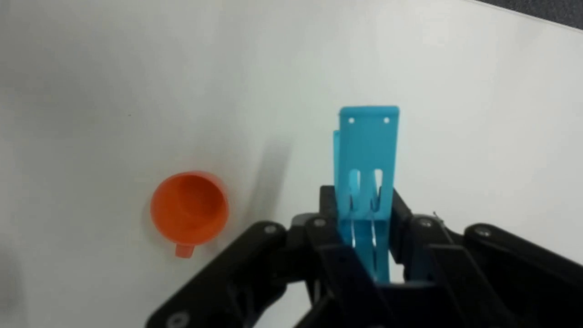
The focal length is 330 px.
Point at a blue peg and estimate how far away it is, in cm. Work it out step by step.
Position in the image: (368, 146)
Endpoints: (336, 191), (392, 194)
Span in the image = √((392 - 336)² + (194 - 191)²) = 56 px
True span ≈ 2.4 cm
Depth = focal length × true span / span in the image = 330 × 2.4 / 56 = 14.1 cm
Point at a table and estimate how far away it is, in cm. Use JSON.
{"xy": [478, 113], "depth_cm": 29.6}
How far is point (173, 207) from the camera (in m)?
0.279
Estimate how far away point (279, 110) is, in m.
0.285
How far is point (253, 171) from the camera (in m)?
0.294
